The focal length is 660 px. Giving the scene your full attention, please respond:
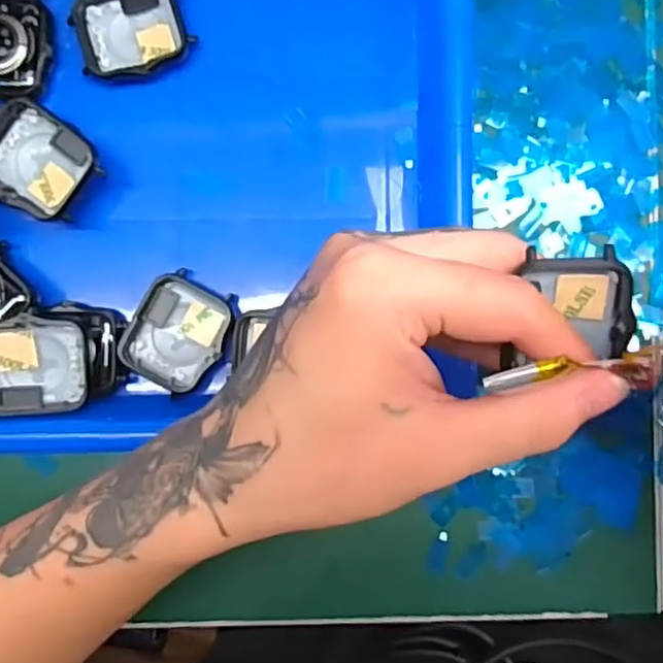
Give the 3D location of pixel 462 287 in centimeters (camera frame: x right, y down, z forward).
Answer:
(3.4, -1.1, 16.8)

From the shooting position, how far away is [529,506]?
0.926 ft

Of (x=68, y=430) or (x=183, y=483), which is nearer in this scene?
(x=183, y=483)

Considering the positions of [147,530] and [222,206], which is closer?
[147,530]

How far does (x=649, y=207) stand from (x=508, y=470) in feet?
0.429

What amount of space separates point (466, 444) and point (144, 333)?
0.161 meters

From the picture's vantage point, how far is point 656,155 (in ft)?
0.923

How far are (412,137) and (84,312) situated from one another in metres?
0.157

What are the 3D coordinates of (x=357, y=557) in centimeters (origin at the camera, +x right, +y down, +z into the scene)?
(1.2, 9.8, 28.6)

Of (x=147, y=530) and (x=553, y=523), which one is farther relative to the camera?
(x=553, y=523)

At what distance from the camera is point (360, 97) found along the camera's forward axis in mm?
289

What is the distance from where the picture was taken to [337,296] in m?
0.168

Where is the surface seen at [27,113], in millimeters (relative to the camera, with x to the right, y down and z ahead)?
(-122, -88, 279)

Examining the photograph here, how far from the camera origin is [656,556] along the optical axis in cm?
27.8

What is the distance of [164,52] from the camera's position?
0.952 feet

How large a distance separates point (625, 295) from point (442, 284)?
63 mm

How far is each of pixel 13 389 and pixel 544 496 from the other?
225mm

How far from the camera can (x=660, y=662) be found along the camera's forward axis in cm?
37.8

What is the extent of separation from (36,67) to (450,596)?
285mm

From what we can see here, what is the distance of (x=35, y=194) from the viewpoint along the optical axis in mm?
281

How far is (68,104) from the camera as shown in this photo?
0.292 m
